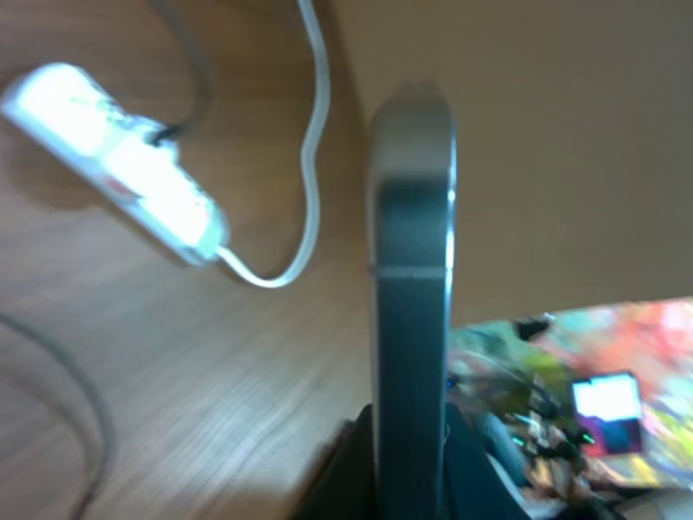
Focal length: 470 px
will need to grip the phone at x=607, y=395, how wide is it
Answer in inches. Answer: I'd say 12.4in.
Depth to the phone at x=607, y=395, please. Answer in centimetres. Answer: Roughly 238.4cm.
